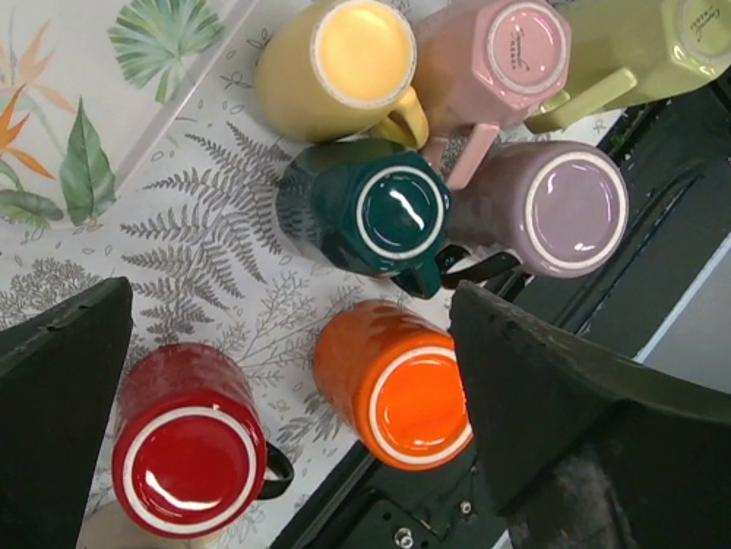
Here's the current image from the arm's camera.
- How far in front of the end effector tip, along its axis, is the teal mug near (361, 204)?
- Looks like 10.6 cm.
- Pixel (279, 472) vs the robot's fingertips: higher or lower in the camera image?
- In the camera image, pixel (279, 472) appears lower than the robot's fingertips.
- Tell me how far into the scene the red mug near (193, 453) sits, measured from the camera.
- 29.8 cm.
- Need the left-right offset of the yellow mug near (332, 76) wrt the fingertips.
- Close to 2.0 cm to the right.
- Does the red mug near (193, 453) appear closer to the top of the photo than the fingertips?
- No.
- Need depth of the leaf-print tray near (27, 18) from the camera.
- 33.8 cm from the camera.
